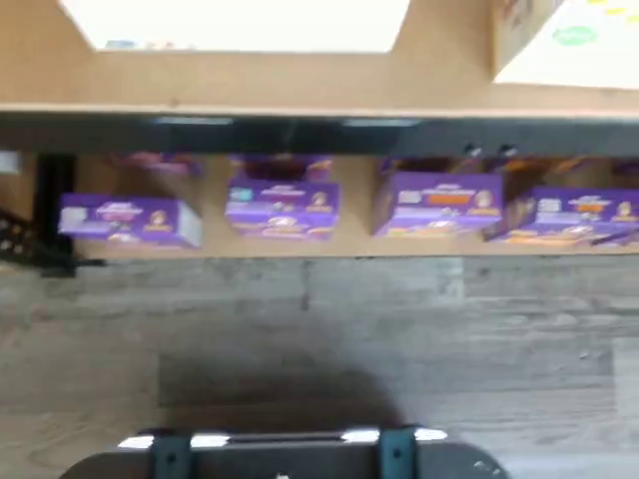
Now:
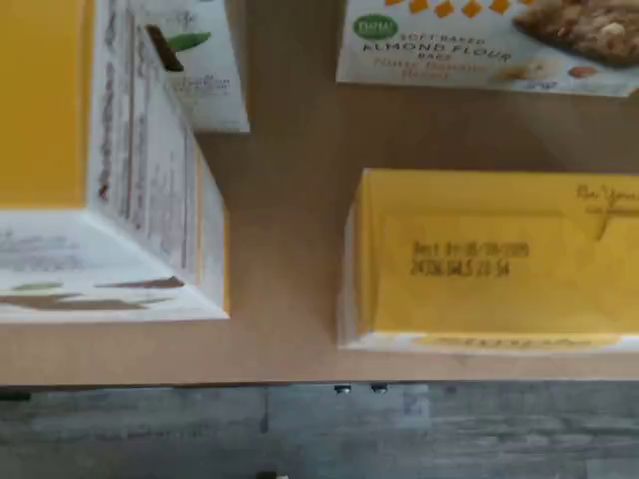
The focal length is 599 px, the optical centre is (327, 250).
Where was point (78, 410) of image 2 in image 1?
[124, 288]
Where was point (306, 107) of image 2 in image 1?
out of view
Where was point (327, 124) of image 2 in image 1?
out of view
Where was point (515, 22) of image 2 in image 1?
out of view
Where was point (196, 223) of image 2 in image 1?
out of view
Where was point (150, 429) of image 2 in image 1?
[195, 306]
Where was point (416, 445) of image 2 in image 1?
[450, 323]
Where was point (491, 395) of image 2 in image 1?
[523, 277]
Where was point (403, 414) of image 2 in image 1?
[438, 294]
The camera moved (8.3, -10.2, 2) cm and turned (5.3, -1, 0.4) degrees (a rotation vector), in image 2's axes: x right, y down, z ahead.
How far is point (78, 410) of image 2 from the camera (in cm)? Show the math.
Match in image 1: (124, 288)
Lens distortion: small
Without the rotation = (124, 288) rotated by (-5.3, 1, -0.4) degrees = (134, 345)
Shift in y = 345 - 410 = -65 px
Pixels from centre = 345 - 250 = 95 px
Depth = (focal length * move down - pixels from centre * move ahead) / shift = (599 * (-10.2) - 95 * 2) / (-65) = (-6109.8 - 190) / (-65) = -6299.8 / (-65) = 96.9 cm
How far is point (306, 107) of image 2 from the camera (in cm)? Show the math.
Match in image 1: out of view, so can't triangulate
Depth ~ 31.2 cm
